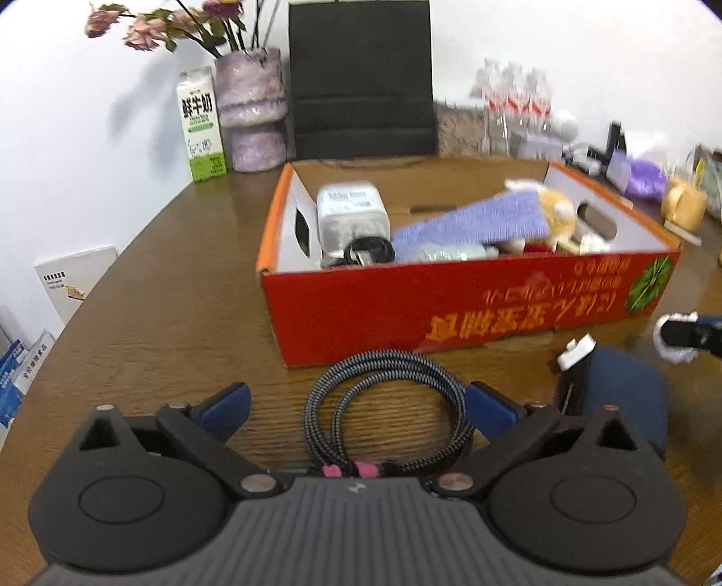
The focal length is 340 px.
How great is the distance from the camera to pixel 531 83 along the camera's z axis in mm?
564

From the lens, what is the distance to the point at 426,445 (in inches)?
6.34

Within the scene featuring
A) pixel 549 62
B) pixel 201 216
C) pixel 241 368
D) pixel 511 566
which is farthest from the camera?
pixel 549 62

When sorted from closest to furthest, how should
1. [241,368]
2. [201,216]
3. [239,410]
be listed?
[239,410], [241,368], [201,216]

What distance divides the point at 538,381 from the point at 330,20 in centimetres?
61.3

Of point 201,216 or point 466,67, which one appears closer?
point 201,216

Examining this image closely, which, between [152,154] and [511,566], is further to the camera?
[152,154]

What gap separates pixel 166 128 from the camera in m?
0.602

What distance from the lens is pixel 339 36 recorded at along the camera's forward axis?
450mm

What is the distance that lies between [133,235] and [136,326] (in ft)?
2.252

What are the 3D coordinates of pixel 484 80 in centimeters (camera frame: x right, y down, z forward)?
(26.5, -47.1, 56.4)

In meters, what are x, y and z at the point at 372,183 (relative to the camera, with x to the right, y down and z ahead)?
(0.014, -0.131, 0.357)

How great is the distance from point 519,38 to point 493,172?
0.503 metres

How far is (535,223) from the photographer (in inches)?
8.39

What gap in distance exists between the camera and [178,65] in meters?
0.516

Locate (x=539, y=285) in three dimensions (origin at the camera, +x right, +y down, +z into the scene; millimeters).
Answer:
(106, -10, 179)

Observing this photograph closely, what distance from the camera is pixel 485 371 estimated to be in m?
0.197

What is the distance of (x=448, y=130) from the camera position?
22.18 inches

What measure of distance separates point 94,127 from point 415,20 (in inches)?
30.33

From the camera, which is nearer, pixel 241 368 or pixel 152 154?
pixel 241 368

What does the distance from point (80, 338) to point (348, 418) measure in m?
0.261

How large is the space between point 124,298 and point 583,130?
994mm

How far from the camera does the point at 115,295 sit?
0.932 feet
